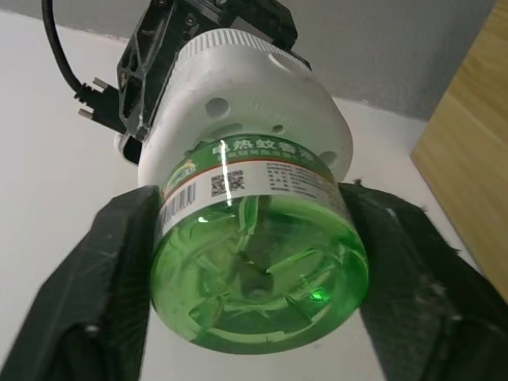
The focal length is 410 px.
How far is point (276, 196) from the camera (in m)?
0.07
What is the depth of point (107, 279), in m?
0.06
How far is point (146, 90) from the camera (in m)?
0.16
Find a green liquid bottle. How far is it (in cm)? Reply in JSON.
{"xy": [261, 267], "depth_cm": 7.7}
